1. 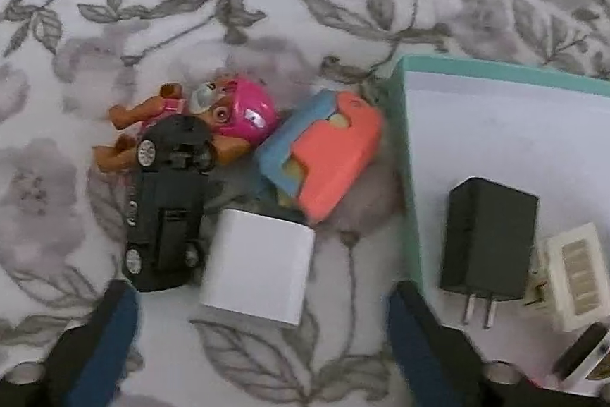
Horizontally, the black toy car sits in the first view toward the left.
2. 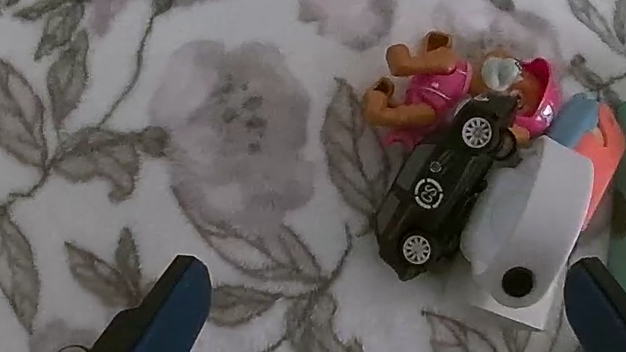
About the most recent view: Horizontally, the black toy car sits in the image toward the right.
